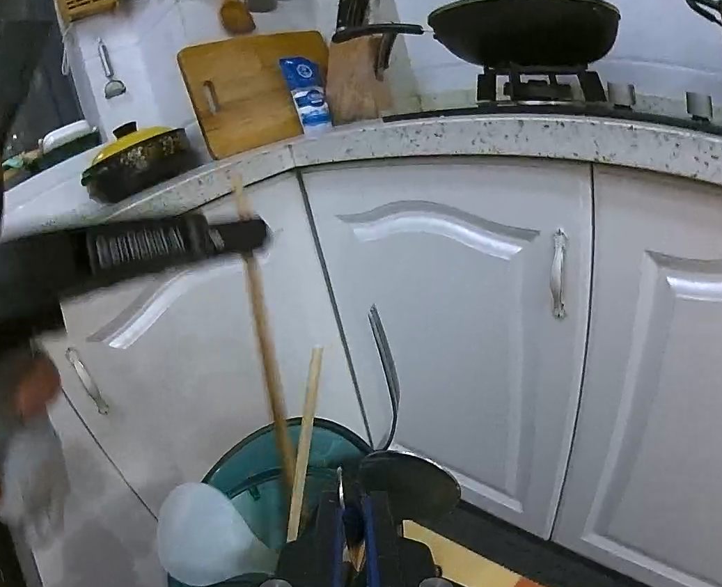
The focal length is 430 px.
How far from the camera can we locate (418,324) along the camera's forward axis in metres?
0.663

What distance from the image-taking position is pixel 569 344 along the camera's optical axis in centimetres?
48.6

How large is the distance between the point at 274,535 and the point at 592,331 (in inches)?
16.55

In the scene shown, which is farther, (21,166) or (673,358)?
(21,166)

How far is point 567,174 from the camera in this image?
40.1cm

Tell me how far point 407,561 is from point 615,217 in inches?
16.56

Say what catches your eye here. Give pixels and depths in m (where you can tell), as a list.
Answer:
- white frosted spoon [202, 543]: 0.179 m
- dark metal spoon [409, 473]

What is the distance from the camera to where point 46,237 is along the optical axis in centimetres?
7.7

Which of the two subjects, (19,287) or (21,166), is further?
(21,166)

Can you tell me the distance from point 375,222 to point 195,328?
301mm

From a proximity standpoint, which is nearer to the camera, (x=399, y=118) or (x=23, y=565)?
(x=23, y=565)

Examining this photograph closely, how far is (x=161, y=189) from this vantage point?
507 millimetres

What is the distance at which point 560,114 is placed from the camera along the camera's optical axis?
1.330ft

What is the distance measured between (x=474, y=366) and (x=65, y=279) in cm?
59.6

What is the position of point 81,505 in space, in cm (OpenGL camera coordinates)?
(-40.4, -27.8, -46.1)

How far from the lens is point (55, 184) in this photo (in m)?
0.823

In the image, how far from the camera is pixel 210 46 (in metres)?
0.790

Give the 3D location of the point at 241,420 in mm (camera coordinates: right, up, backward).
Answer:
(-198, -205, -669)
